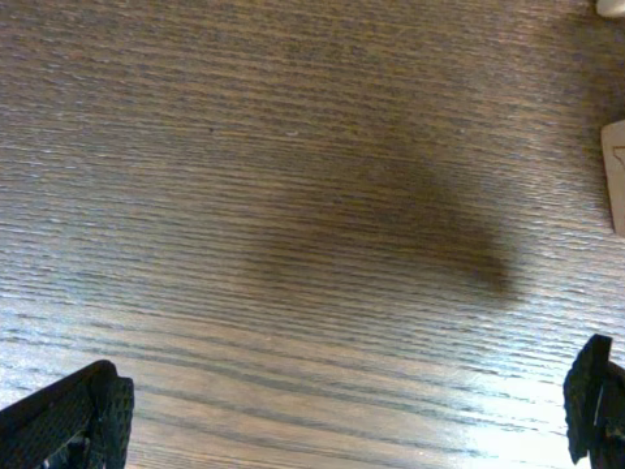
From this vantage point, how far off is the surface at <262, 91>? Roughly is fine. roughly 0.11 m
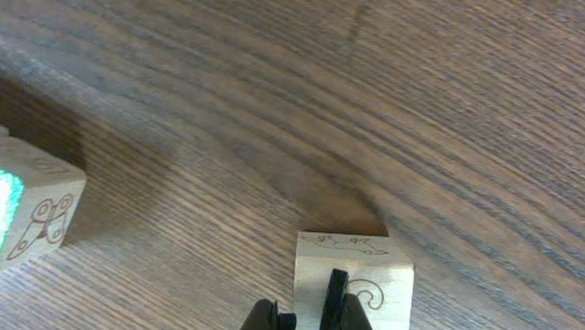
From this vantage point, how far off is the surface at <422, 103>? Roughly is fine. roughly 0.12 m
